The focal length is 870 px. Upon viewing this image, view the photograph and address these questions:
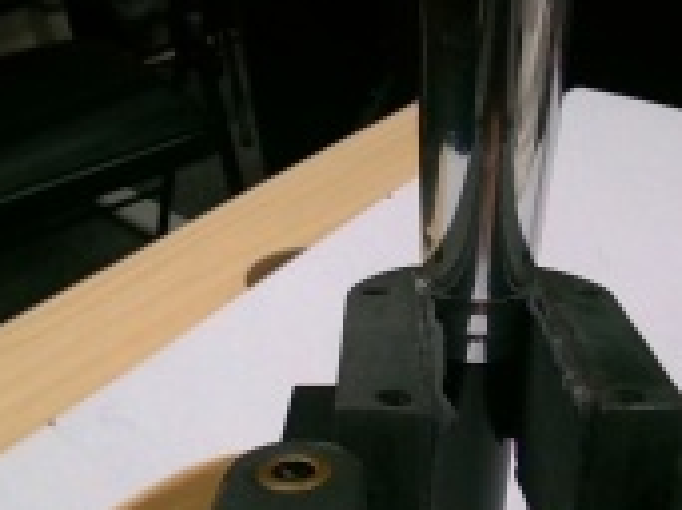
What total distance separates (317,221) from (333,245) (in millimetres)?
70

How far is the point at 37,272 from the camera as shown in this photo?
158.8 cm

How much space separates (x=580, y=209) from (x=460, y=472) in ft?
1.155

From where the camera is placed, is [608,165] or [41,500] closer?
[41,500]

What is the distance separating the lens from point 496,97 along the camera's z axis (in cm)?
8.5

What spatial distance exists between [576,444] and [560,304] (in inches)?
0.90

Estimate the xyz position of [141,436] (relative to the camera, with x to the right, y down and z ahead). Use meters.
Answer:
(-0.073, 0.068, 0.324)

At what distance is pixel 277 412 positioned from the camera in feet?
1.079

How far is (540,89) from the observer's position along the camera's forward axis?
85 millimetres

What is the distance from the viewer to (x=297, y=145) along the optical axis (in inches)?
60.18

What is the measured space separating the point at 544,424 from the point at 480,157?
0.029m

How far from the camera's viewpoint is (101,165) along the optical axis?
109.4cm

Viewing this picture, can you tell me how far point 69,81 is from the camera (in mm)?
1217

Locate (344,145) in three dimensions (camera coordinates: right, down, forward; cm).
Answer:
(0.4, -6.9, 56.7)

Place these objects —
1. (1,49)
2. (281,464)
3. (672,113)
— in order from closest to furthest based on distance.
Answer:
(281,464) < (672,113) < (1,49)

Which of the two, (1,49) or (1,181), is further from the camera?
(1,49)

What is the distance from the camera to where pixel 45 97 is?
1.179m

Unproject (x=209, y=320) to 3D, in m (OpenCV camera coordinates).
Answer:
(-0.056, 0.029, 0.381)

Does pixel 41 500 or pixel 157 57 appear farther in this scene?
pixel 157 57

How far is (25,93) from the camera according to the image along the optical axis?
118.9 centimetres

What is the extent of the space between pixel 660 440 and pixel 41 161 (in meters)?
1.064

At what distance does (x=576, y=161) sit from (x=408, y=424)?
16.80 inches

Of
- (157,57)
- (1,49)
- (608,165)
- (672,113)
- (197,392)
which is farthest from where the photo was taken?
(157,57)
